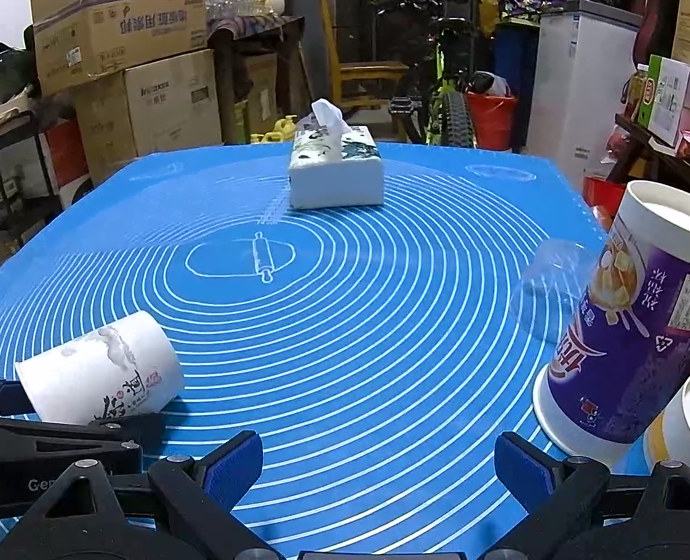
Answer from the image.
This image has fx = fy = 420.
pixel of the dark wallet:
dark wallet not found
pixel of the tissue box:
column 336, row 172
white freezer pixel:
column 578, row 85
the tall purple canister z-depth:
14 cm
